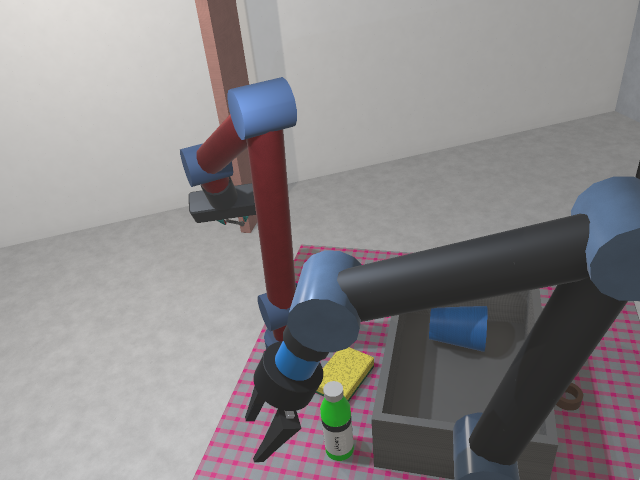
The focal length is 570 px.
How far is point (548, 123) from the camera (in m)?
3.566
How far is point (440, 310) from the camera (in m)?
1.080
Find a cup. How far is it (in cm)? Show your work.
Position in the image: (459, 326)
Opposite edges: (429, 329), (486, 329)
Size in pixels = 486 - 429 = 57 px
Physical size ~ 10.3 cm
Distance = focal length * physical size / size in pixels = 570 * 10.3 / 57 = 103.0 cm
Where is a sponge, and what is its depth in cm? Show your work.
Position in the image: (347, 371)
Opposite edges: (328, 362), (359, 385)
Size in pixels = sqrt((359 - 328)**2 + (385 - 362)**2) = 39 px
Physical size ~ 7.4 cm
Distance = focal length * physical size / size in pixels = 570 * 7.4 / 39 = 108.2 cm
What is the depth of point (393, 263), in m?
0.582
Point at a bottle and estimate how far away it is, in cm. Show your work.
Position in the image: (336, 422)
Opposite edges: (322, 422), (351, 419)
Size in pixels = sqrt((351 - 322)**2 + (422 - 419)**2) = 29 px
Physical size ~ 4.5 cm
Distance = focal length * physical size / size in pixels = 570 * 4.5 / 29 = 88.4 cm
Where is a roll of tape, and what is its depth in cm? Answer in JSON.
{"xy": [574, 402], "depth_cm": 95.4}
